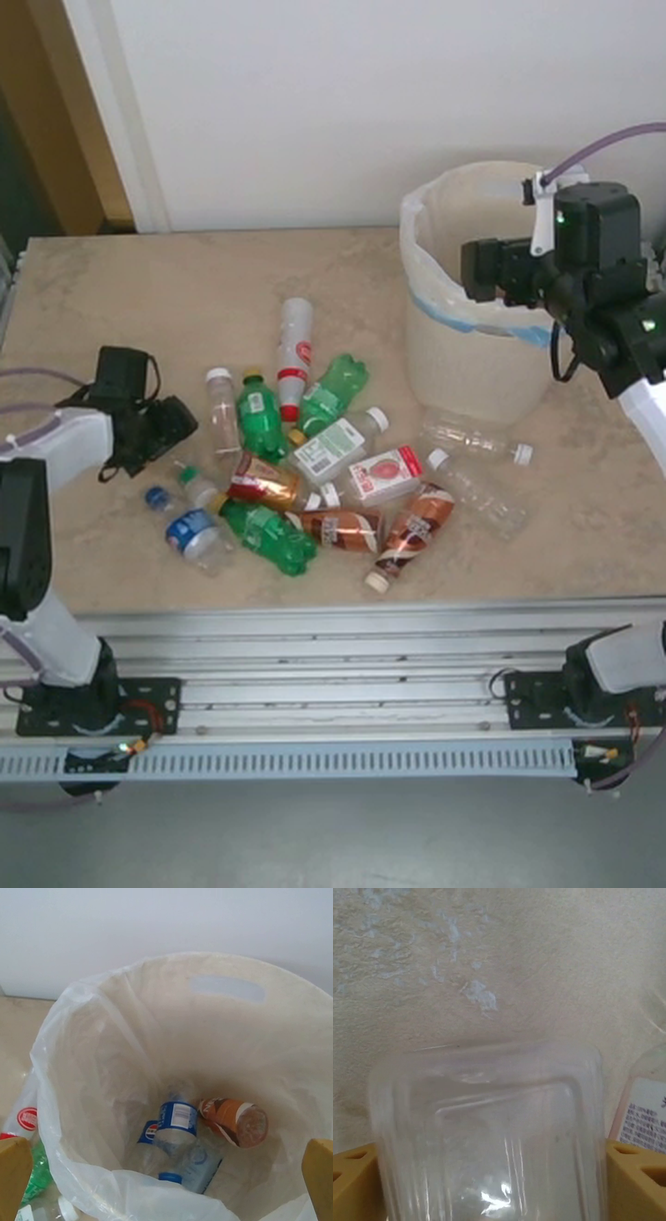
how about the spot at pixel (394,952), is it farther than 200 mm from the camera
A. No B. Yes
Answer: A
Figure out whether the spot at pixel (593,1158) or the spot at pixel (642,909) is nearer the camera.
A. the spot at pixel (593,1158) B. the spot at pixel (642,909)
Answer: A
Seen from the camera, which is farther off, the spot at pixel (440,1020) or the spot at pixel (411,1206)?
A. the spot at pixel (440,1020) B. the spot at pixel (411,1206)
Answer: A
